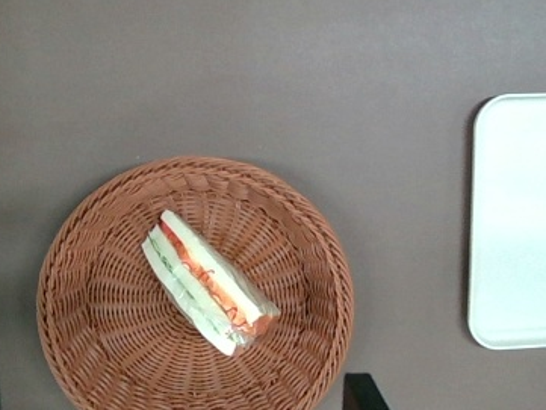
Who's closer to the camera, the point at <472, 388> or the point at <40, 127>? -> the point at <40, 127>
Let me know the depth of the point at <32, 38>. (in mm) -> roughly 542 mm
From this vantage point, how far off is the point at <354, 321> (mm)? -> roughly 623 mm
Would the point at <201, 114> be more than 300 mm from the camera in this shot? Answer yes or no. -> yes
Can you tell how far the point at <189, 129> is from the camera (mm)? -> roughly 570 mm
